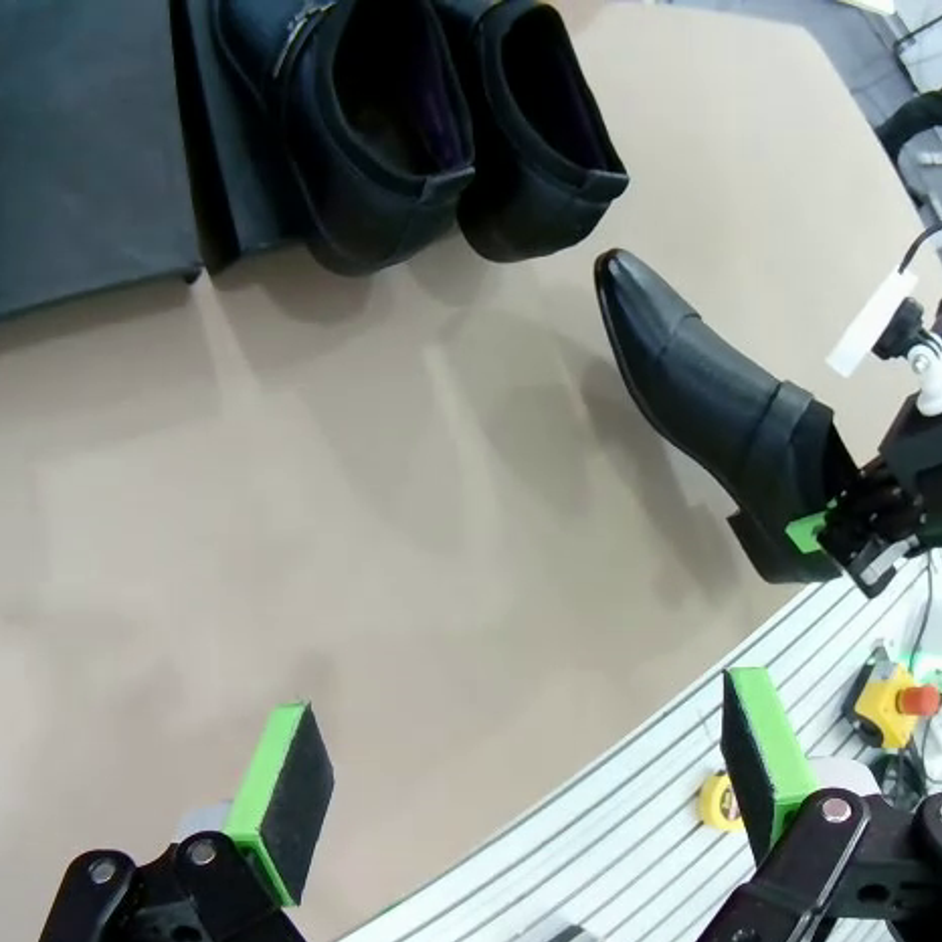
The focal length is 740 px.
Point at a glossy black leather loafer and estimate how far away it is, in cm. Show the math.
Location: (755, 429)
Endpoints: (619, 251), (810, 512)
Span in pixels = sqrt((810 - 619)^2 + (512 - 251)^2) = 323 px
Real span ≈ 21.1 cm
Depth = focal length * real span / span in pixels = 740 * 21.1 / 323 = 48.3 cm
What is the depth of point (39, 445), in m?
0.340
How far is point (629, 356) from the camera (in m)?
0.471
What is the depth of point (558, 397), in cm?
50.5
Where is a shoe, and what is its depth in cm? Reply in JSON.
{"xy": [552, 172], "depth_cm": 34.2}
